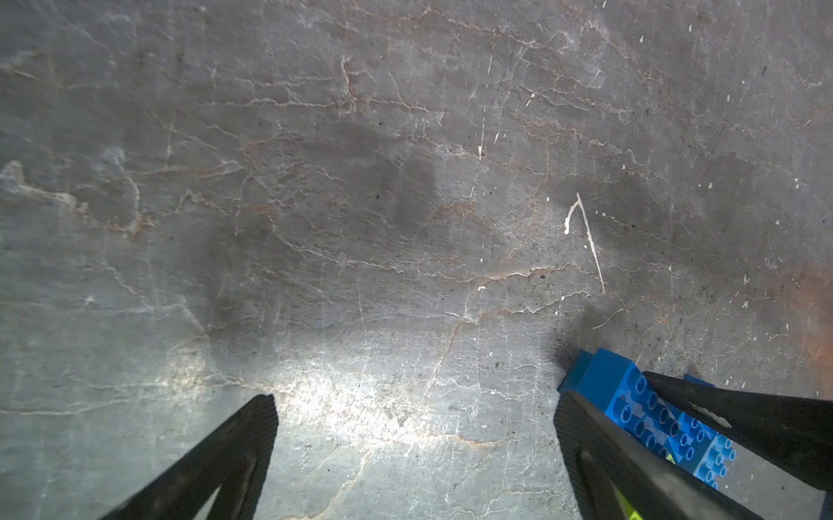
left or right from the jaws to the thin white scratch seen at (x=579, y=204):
Right.
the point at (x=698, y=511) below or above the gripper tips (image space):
Below.
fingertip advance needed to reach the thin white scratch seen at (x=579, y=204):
0.112 m.
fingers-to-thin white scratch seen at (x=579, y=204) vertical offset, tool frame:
0.029 m up.
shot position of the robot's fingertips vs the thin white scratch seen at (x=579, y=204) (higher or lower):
Lower.
